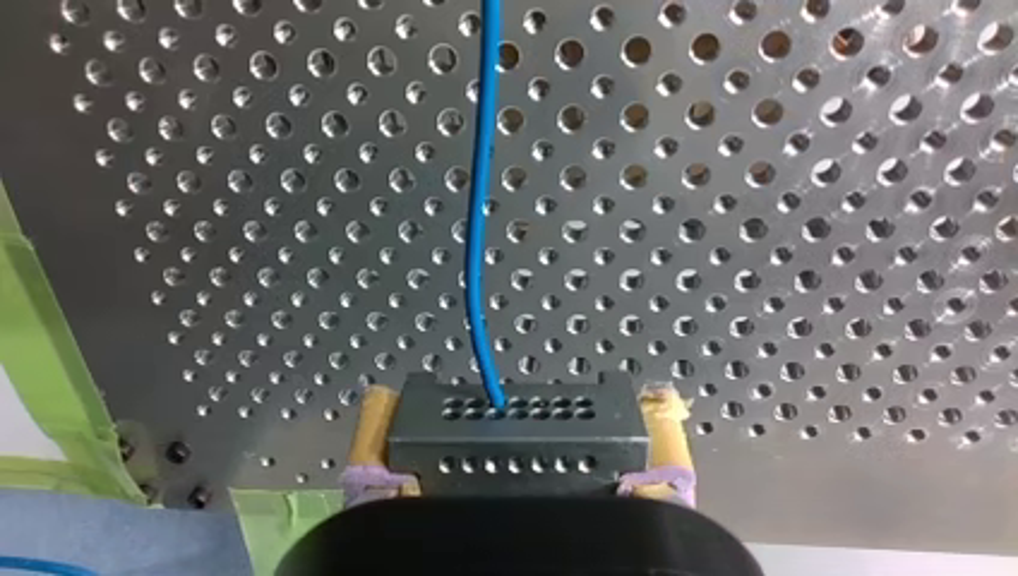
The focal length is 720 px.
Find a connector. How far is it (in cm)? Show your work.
Pixel: (517, 438)
Edges: (390, 435), (644, 435)
Apparent span = 644 − 390 = 254 px
Real span ≈ 3.8 cm
Distance = focal length × real span ÷ apparent span = 720 × 3.8 ÷ 254 = 10.8 cm
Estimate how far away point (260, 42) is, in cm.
23.0
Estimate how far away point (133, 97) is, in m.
0.248
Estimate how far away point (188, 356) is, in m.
0.308
